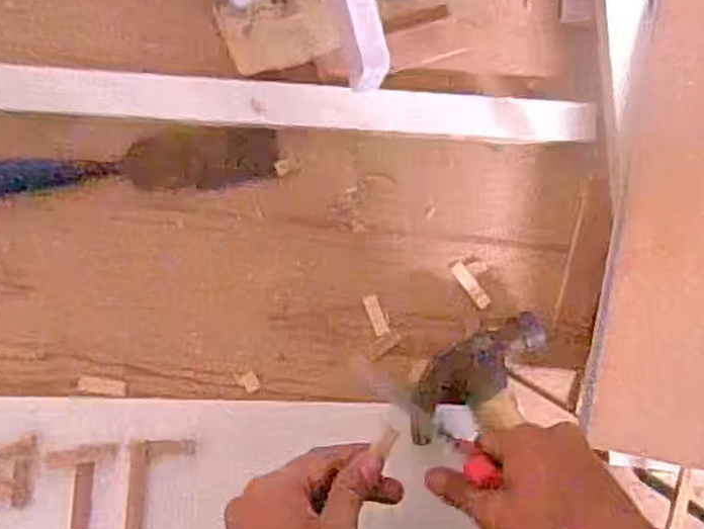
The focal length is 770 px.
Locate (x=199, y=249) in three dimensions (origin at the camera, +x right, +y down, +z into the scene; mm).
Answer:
(-116, -12, 592)

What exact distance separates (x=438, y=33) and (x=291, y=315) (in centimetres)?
26.0

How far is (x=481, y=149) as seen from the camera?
23.82 inches

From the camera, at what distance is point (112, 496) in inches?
21.89

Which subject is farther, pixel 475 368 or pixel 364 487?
pixel 475 368

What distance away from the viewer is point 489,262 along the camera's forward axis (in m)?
0.612

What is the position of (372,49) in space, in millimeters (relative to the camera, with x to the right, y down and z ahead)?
(14, -142, 504)

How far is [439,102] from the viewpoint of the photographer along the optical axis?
609 millimetres

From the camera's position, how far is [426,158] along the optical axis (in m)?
0.604

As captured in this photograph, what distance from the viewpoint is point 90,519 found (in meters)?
0.553

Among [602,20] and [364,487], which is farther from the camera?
[602,20]

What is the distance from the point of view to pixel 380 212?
60.7 cm

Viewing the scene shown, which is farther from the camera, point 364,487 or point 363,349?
point 363,349

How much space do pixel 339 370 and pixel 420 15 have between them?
29.6 centimetres

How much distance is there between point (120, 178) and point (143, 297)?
0.091 m

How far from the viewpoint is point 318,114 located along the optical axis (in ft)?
1.953

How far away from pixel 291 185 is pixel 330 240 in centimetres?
5.2

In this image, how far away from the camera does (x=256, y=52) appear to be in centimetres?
57.8

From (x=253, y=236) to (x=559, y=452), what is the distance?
0.908ft

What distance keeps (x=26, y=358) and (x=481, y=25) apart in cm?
44.6

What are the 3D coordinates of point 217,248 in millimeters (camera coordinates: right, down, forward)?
(-103, -13, 594)
